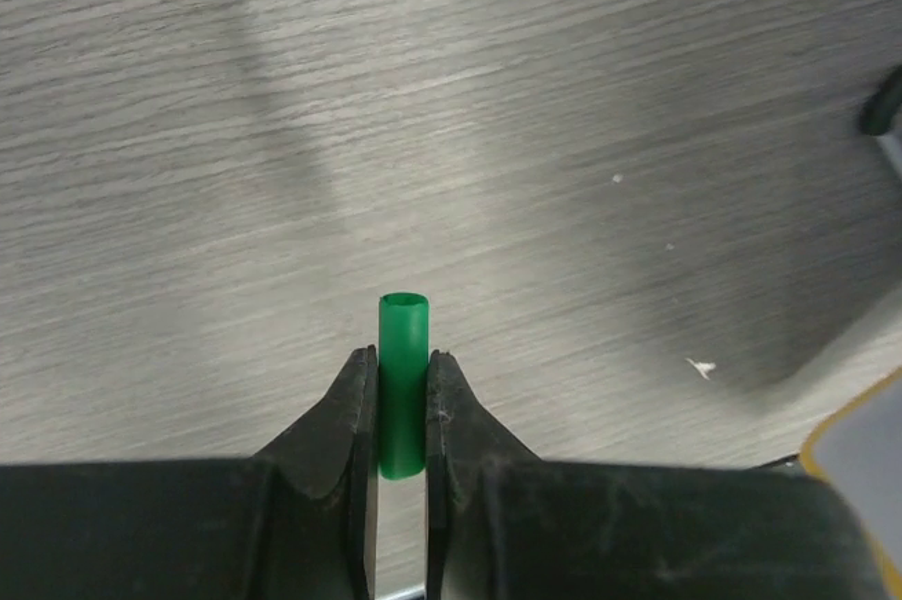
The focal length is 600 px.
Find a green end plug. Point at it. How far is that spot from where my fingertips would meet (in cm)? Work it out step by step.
Where the fingertips would meet: pixel (398, 362), depth ≈ 14.9 cm
Green end plug: pixel (402, 346), depth ≈ 12.5 cm
Ahead = object depth - fingertip depth = 12.5 - 14.9 = -2.4 cm
Right of the fingertips ≈ 0.1 cm
Down from the fingertips ≈ -0.6 cm
Total distance = sqrt(ahead^2 + right^2 + down^2) = sqrt((-2.4)^2 + 0.1^2 + (-0.6)^2) = 2.5 cm
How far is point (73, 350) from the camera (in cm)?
20.9
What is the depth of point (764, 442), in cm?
34.4
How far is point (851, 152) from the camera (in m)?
0.243
